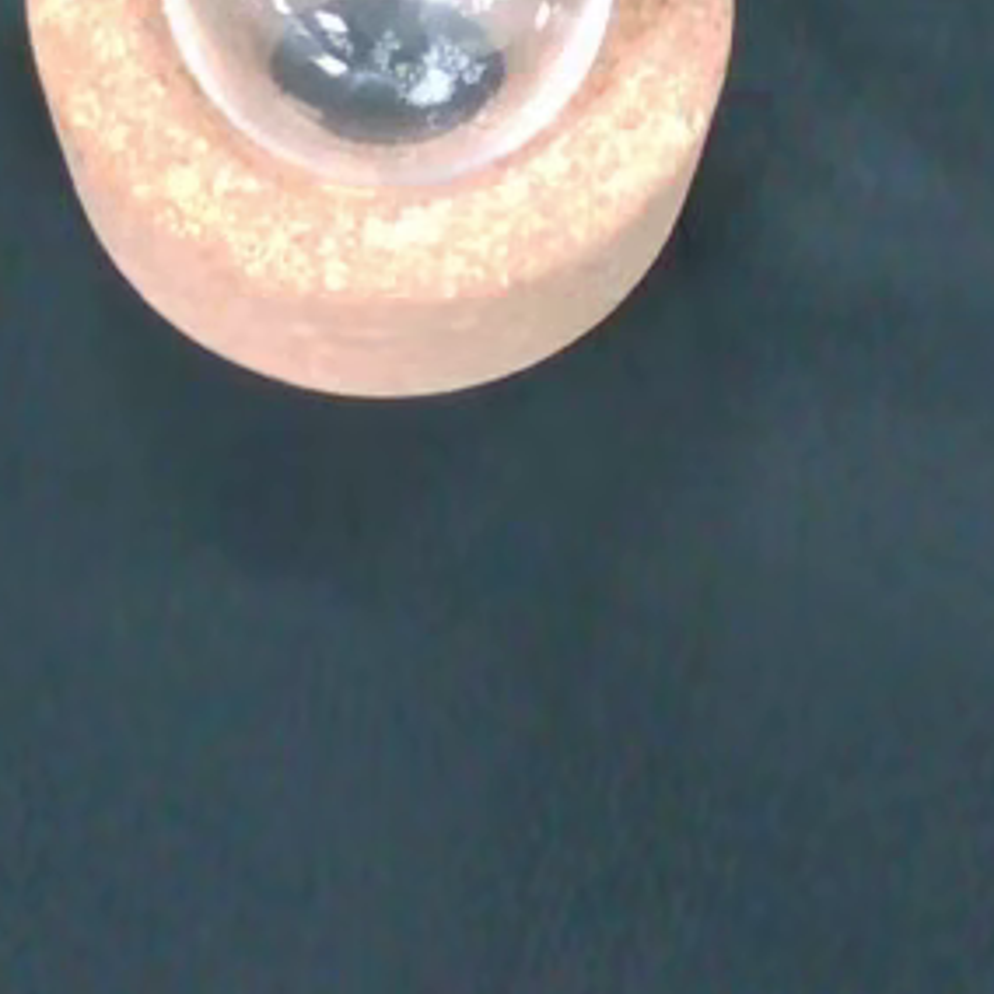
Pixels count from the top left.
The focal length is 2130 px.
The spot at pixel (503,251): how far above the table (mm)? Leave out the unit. 27
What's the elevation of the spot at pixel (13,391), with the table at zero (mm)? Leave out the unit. 0
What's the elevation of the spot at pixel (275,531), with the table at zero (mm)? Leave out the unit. 0
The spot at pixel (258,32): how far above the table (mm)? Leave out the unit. 37
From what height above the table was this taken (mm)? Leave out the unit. 239
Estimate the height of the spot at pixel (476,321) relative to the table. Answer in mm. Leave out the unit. 19
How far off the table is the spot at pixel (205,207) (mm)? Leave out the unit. 28
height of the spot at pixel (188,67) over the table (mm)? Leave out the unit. 31
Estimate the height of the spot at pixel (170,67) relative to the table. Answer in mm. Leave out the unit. 31
